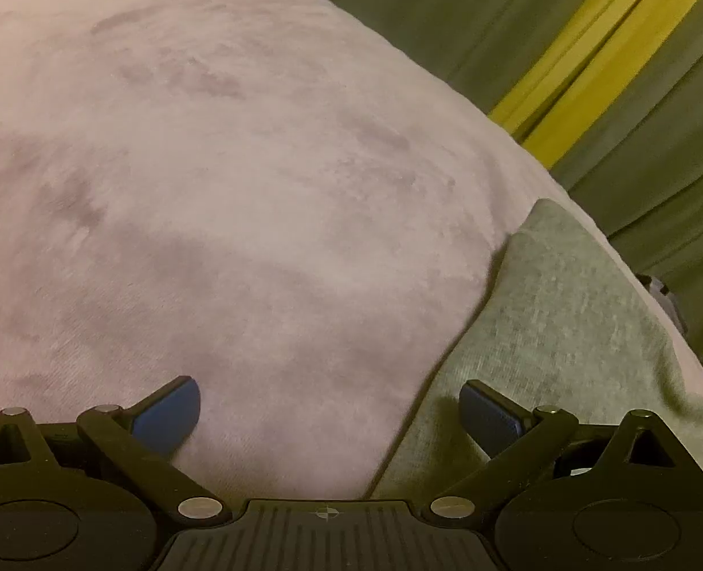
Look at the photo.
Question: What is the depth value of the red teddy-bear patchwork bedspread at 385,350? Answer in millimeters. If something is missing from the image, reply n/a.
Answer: n/a

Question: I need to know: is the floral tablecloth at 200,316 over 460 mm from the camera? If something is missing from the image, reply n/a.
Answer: n/a

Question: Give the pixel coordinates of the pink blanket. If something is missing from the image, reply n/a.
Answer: 210,160

